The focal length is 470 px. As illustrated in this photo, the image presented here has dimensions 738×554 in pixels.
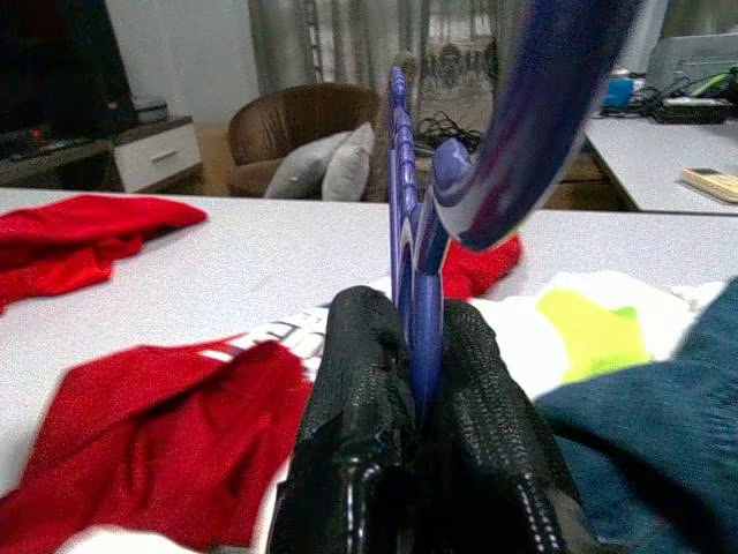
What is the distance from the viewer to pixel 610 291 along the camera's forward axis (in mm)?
393

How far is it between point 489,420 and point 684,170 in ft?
2.752

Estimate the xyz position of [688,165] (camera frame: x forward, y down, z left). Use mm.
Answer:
(794, -186, -546)

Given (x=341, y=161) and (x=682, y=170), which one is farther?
(x=341, y=161)

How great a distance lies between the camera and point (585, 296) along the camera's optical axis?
38.4cm

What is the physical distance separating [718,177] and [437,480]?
826 millimetres

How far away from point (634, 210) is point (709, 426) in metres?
0.591

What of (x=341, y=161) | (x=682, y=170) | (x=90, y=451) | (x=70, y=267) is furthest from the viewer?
(x=341, y=161)

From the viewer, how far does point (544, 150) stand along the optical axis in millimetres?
48

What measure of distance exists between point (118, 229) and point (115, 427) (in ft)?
1.257

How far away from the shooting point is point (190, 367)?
0.328m

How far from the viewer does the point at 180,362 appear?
0.333 metres

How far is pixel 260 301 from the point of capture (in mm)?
488

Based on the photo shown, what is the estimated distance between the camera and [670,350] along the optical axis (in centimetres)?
30.8

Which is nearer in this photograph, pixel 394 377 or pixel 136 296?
pixel 394 377

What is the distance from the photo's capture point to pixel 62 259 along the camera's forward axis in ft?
1.812

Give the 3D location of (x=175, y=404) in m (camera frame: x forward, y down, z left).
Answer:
(0.299, 0.083, 0.123)

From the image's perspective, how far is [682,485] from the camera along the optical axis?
14.3 centimetres

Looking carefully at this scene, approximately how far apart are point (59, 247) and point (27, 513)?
0.391m

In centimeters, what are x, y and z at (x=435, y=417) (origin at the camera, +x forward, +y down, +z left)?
(6.7, 2.0, -1.0)

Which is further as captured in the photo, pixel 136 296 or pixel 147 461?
pixel 136 296

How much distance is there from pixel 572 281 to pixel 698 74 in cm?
112.8

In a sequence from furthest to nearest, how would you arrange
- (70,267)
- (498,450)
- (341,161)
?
(341,161), (70,267), (498,450)
